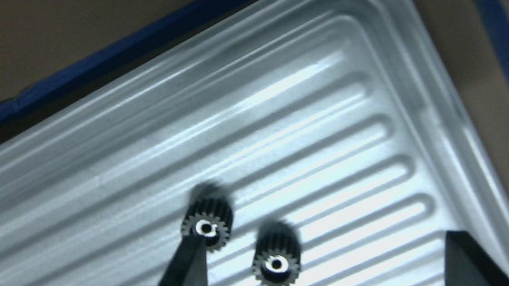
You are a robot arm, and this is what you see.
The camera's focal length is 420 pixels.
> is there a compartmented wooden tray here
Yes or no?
No
> Find the tray. Give the pixel, then the depth in centimetres.
(363, 48), 17.1 centimeters
